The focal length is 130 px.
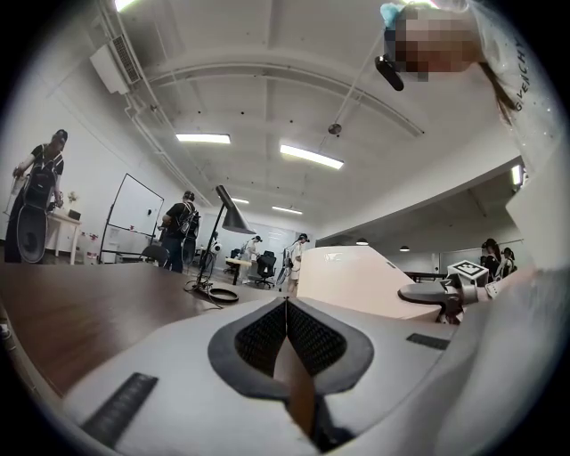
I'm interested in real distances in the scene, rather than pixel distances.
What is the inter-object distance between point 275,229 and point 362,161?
4651mm

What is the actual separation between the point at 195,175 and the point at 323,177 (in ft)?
16.287

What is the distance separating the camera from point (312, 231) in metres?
6.763

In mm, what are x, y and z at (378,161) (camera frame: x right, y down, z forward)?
(2468, -1839, 3009)

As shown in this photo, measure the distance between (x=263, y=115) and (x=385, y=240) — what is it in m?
7.119

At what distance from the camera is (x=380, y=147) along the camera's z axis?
100.64 inches

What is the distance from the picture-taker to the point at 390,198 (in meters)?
2.600

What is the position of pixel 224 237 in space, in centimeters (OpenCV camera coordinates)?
(-288.8, 36.9, 596.7)

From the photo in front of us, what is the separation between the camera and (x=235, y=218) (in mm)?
579

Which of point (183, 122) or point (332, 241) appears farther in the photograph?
point (332, 241)

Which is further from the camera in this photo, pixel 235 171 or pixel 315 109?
pixel 235 171

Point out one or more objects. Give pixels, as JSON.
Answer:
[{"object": "folder", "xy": [357, 281]}]

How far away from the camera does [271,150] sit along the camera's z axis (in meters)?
3.522

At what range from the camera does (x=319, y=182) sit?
15.246 feet

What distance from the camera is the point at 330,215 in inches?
230.75

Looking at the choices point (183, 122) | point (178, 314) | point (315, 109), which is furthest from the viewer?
point (183, 122)

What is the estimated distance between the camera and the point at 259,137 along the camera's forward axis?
310.9cm

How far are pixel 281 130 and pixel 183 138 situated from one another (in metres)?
2.254
